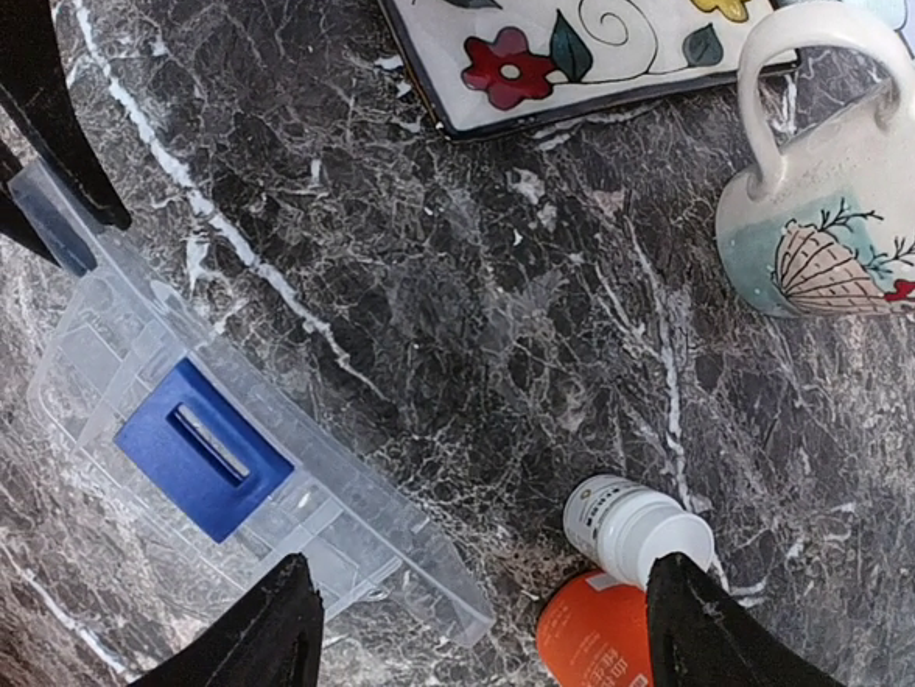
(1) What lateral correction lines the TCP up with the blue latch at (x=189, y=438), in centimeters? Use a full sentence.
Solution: The TCP must translate sideways to align with the blue latch at (x=189, y=438), by 4.6 cm left.
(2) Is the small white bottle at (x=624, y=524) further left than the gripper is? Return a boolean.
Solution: false
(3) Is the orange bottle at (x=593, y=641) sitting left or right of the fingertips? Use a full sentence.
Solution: The orange bottle at (x=593, y=641) is positioned to the gripper's right.
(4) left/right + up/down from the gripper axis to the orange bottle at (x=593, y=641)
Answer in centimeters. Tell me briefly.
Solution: It's 3.6 cm right and 7.7 cm down.
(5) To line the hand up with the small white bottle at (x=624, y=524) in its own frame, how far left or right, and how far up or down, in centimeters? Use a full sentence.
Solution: It's 4.5 cm right and 4.2 cm down in the gripper's frame.
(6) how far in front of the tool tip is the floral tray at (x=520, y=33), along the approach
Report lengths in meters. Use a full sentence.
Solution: The approach-axis offset between the TCP and the floral tray at (x=520, y=33) is 0.171 m.
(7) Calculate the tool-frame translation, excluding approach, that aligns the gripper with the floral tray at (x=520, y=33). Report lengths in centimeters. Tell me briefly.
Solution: Shift 1.5 cm right and 10.6 cm up.
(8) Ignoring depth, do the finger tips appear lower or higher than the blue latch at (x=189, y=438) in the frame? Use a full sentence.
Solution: The finger tips are lower in the frame.
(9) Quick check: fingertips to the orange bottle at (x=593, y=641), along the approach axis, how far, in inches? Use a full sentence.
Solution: Only counting the approach direction, the orange bottle at (x=593, y=641) is forward of the fingertip plane by 1.1 in.
